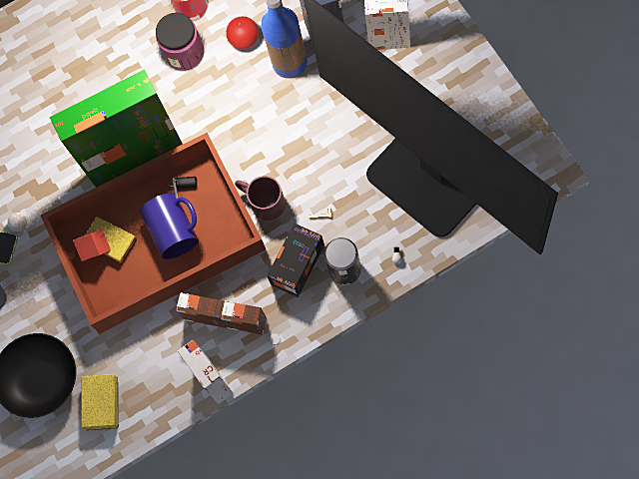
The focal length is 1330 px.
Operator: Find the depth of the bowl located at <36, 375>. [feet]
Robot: 8.9 feet
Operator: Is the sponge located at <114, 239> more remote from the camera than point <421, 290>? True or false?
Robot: false
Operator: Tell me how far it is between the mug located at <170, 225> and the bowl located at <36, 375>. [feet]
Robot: 1.3 feet
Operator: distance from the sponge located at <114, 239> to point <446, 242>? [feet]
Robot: 2.2 feet
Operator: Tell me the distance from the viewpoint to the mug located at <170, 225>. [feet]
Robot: 8.8 feet
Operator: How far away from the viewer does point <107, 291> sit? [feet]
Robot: 9.0 feet
